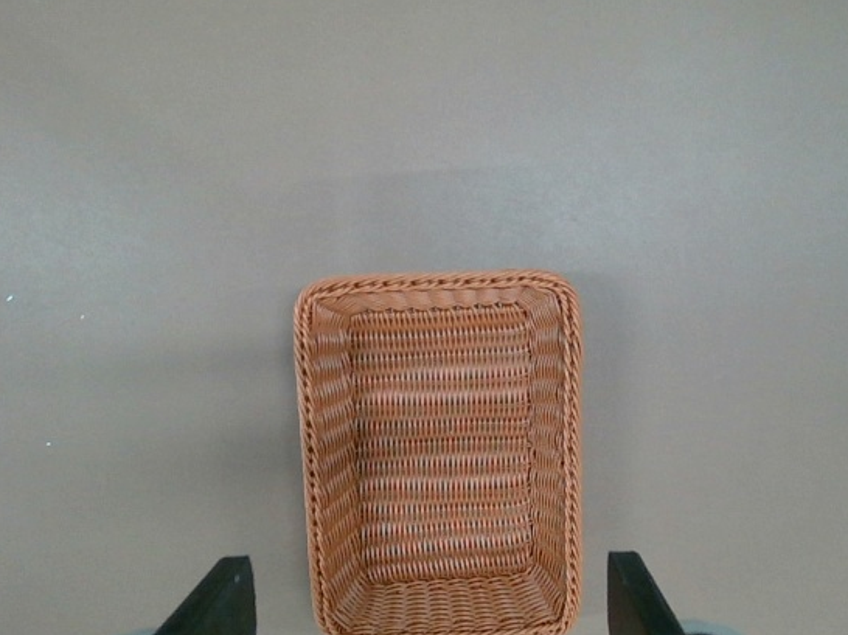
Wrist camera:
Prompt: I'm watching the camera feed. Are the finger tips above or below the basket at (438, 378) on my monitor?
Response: Below.

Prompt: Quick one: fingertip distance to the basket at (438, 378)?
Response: Roughly 40.7 centimeters.

